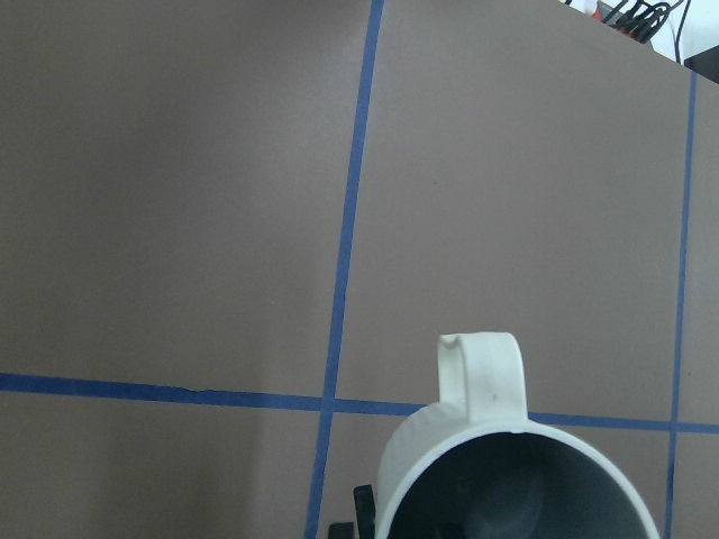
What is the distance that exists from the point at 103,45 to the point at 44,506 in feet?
0.933

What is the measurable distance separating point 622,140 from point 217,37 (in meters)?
0.408

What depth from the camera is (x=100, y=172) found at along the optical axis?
1.074 ft

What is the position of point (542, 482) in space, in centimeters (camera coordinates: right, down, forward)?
(7.7, 8.9, 22.1)

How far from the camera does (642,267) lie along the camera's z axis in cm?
53.7

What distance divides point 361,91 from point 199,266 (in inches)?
7.29

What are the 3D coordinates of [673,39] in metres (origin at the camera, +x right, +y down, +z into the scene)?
(0.447, -0.332, 0.741)

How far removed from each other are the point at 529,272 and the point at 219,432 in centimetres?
29.6

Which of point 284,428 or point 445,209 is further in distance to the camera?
point 445,209

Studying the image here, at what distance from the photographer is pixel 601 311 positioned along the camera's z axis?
20.02 inches

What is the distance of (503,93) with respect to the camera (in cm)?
47.1

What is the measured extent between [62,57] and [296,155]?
0.158 m

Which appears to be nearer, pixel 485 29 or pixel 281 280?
pixel 281 280

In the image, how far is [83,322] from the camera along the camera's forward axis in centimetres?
31.8

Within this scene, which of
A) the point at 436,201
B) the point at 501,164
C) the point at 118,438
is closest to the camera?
the point at 118,438

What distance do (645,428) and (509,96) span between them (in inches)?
13.99

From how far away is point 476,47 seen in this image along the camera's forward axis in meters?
0.461

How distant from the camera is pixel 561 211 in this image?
1.617 feet

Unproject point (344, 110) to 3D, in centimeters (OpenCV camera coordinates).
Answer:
(-1.2, -12.5, 40.2)

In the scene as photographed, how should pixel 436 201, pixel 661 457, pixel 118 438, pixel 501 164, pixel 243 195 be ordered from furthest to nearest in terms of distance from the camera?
pixel 661 457
pixel 501 164
pixel 436 201
pixel 243 195
pixel 118 438

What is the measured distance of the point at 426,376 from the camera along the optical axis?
0.420 metres

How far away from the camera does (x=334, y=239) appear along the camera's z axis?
15.44 inches

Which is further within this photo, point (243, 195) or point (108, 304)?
point (243, 195)
